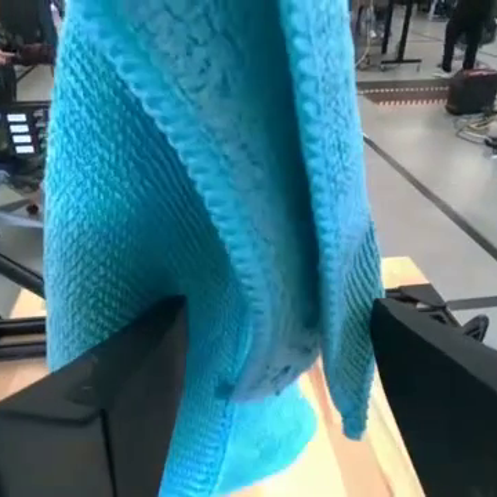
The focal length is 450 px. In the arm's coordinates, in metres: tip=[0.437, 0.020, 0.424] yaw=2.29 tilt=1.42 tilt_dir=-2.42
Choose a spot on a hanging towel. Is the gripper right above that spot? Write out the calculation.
Hanging towel: pixel (216, 207)
Where the gripper would land: (283, 323)
Error right in the picture ≈ -0.014 m
Error up in the picture ≈ -0.009 m, after correcting for the viewing angle (in raw pixels, the point is above the landing spot)
Picture right, in the arm's axes = (cos(yaw), sin(yaw)) = (cos(2.29), sin(2.29)) = (-0.659, 0.752)
Picture up, in the arm's axes = (-sin(yaw), cos(yaw)) = (-0.752, -0.659)
Move = error right × picture right + error up × picture up = -0.014 × (-0.659, 0.752) + (-0.009) × (-0.752, -0.659) = (0.016, -0.005) m
Goal = tip + move = (0.437, 0.020) + (0.016, -0.005) = (0.453, 0.015) m
Distance to move = √(0.016² + (-0.005)²) = 0.017 m
Lined up (within 0.02 m)? 0.017 < 0.02, so yes
